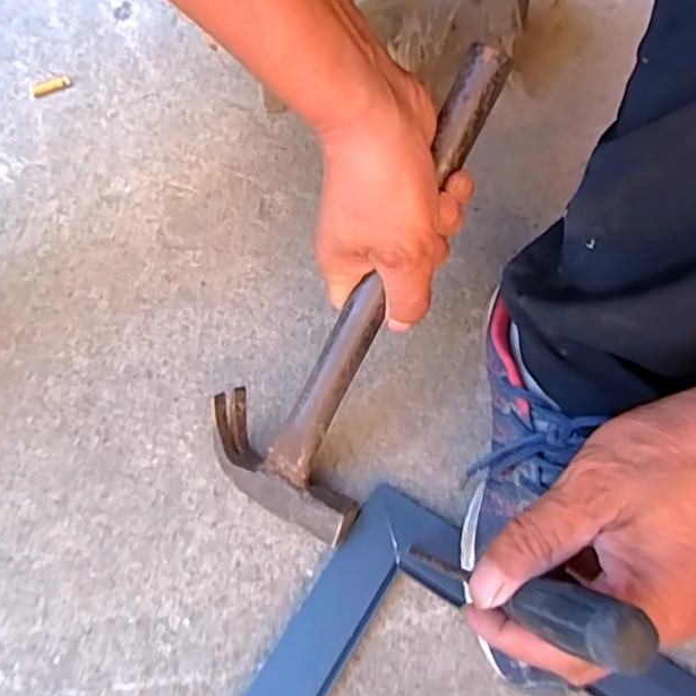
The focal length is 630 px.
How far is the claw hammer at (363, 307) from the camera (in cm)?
38.3
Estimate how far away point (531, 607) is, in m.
0.29
